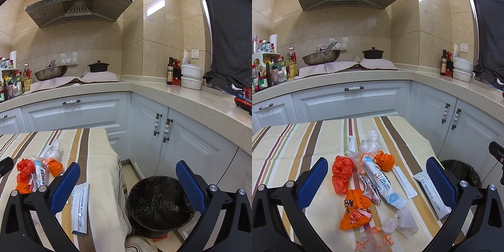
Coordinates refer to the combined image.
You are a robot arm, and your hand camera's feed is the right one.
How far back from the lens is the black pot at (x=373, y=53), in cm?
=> About 83.9 cm.
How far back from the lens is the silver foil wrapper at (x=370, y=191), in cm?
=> About 21.0 cm.
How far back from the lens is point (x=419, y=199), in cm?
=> About 20.4 cm.
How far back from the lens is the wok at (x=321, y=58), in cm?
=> About 65.9 cm.
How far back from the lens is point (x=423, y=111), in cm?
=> About 75.8 cm.
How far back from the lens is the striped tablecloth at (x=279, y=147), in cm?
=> About 31.8 cm.
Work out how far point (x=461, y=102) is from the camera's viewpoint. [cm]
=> About 46.8 cm.
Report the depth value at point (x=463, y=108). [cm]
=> About 46.7 cm.
